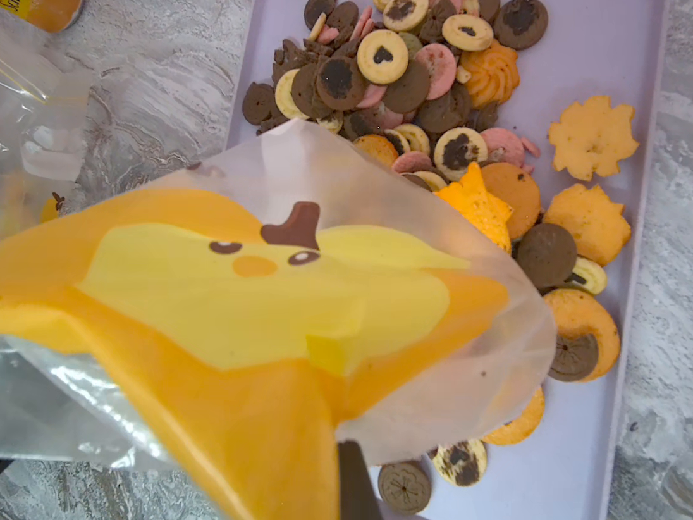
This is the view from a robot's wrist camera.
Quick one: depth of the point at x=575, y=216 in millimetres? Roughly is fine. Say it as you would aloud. two hundred thirty millimetres
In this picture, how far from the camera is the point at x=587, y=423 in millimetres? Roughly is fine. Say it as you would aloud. two hundred thirty-nine millimetres
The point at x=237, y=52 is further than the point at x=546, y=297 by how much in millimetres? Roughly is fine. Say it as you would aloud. one hundred three millimetres
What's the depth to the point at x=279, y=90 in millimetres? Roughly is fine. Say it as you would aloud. two hundred sixty-eight millimetres
